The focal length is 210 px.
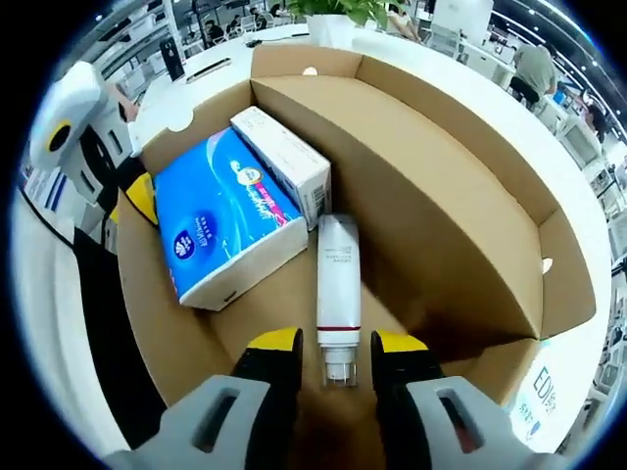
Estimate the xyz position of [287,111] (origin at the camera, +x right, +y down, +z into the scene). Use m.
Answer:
(-0.030, -0.094, 0.128)

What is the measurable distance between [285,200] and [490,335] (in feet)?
0.492

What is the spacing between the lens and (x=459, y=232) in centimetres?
7.6

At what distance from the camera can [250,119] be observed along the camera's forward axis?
0.145 metres

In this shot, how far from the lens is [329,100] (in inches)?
4.98

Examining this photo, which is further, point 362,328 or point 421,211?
point 362,328

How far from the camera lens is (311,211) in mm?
143

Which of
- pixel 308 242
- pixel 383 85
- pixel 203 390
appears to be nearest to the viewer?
pixel 203 390

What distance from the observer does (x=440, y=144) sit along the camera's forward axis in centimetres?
13.4

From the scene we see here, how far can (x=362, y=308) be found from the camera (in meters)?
0.144

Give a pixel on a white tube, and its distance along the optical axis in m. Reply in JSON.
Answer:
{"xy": [336, 284], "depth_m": 0.125}

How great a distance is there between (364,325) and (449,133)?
204 millimetres

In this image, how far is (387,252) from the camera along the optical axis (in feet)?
0.447

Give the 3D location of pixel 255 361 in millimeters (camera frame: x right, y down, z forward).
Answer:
(-29, 47, 66)

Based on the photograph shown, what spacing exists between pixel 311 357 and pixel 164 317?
0.103 meters

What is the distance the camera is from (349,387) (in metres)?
0.121

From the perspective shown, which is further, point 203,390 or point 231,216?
point 231,216

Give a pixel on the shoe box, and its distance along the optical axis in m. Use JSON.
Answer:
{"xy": [460, 186], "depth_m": 0.099}

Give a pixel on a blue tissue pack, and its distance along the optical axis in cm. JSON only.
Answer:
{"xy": [220, 220], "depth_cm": 11.1}

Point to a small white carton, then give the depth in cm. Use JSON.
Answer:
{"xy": [283, 157], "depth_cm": 12.4}

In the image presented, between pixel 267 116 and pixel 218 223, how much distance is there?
101 mm
